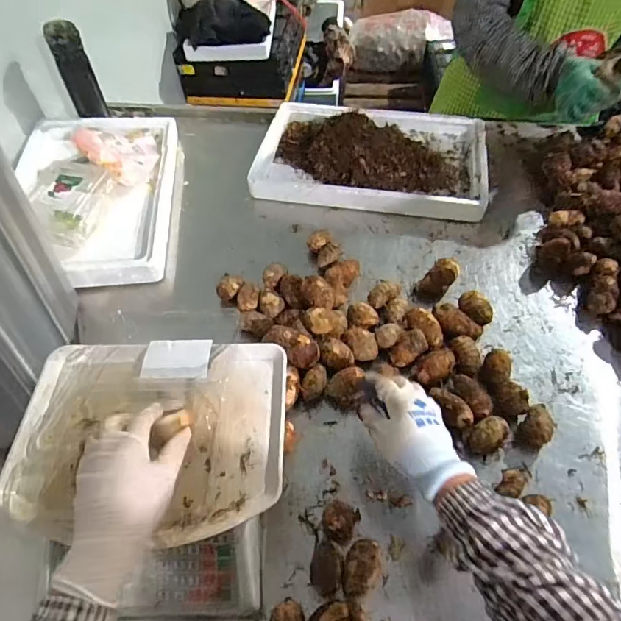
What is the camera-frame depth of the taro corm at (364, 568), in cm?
52.5
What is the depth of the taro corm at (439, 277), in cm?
78.1
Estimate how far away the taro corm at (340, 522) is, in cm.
55.4
